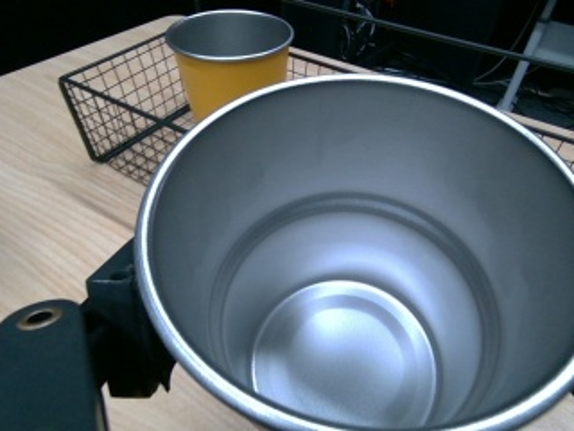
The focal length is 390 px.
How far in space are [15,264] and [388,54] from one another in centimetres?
192.5

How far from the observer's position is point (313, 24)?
57.73 inches

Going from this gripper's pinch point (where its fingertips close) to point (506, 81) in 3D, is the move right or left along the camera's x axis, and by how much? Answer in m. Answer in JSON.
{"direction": "right", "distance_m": 1.006}

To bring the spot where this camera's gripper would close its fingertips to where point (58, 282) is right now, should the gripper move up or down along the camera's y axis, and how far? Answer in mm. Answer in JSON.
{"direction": "down", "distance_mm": 37}

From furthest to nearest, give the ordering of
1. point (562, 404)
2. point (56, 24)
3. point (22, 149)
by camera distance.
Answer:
point (56, 24) > point (22, 149) > point (562, 404)

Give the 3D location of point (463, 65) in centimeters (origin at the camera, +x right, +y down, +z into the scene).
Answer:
(70.1, -59.5, 148.8)

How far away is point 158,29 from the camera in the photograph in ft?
1.861

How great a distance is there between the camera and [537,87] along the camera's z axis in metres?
1.762

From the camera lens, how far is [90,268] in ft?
0.885

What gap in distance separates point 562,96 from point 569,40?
0.445 m

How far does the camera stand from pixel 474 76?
145.1 centimetres

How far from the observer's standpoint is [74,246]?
11.16 inches

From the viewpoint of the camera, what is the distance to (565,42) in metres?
1.358

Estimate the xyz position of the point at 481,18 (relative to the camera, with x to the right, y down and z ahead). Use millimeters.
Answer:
(703, -711, 1347)

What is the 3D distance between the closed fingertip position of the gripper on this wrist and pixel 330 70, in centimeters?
41.3

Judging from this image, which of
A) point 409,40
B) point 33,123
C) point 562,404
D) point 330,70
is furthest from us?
point 409,40

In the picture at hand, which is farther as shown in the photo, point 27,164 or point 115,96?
point 115,96

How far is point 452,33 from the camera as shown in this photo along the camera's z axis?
151.0 centimetres

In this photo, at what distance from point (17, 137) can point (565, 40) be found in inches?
67.35

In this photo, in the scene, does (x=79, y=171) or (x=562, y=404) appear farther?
(x=79, y=171)

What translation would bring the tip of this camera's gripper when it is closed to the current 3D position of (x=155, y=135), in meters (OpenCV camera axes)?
(-0.140, -0.081, 0.264)

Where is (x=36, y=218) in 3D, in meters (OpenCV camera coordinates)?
(-0.185, 0.002, 0.303)

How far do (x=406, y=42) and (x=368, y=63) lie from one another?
25.1cm

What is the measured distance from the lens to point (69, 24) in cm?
106.8

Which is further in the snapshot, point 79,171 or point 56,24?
point 56,24

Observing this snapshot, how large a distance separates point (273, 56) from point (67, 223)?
193 millimetres
